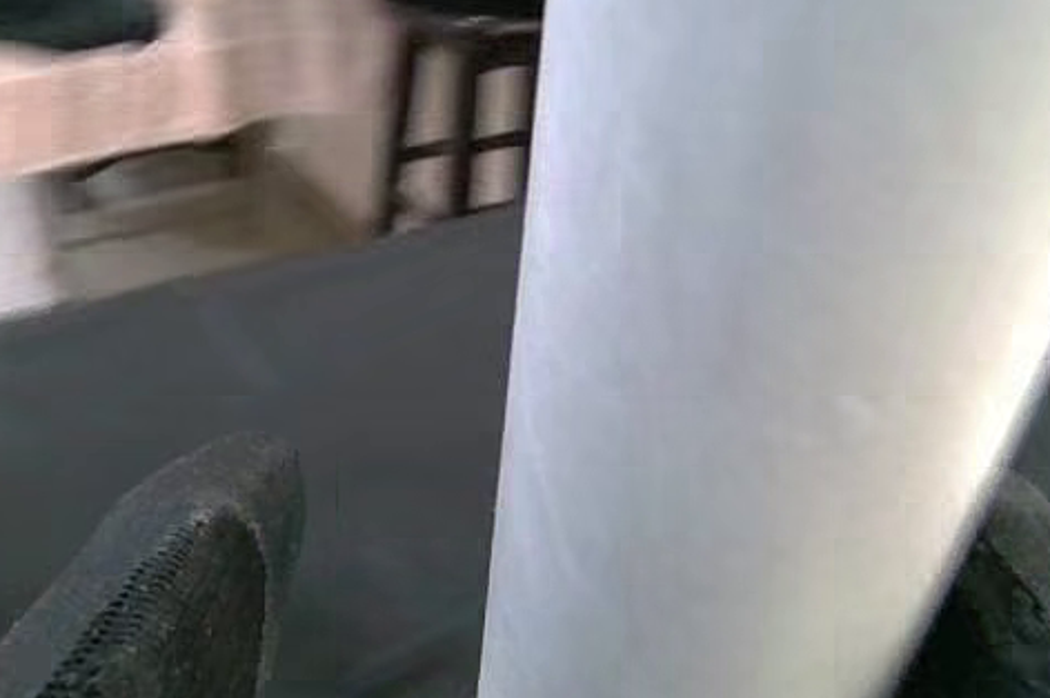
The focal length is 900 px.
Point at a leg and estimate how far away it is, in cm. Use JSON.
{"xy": [768, 338], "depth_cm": 5.3}
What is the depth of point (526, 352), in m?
0.066
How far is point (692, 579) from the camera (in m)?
0.061
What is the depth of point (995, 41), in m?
0.047
